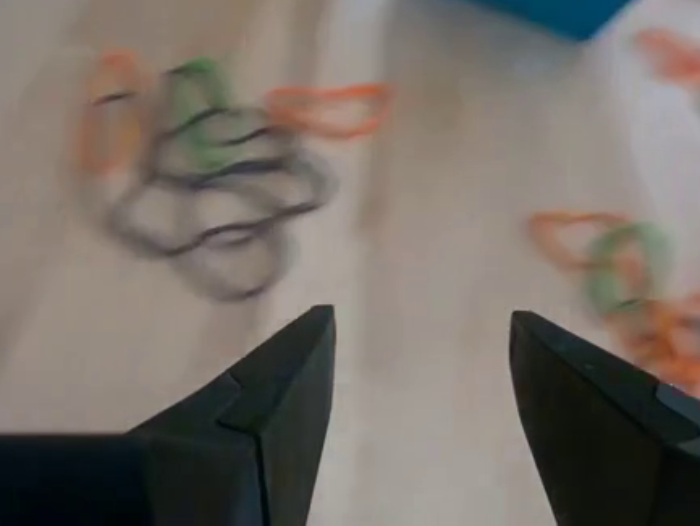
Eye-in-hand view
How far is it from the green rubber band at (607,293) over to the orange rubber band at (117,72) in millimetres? 297
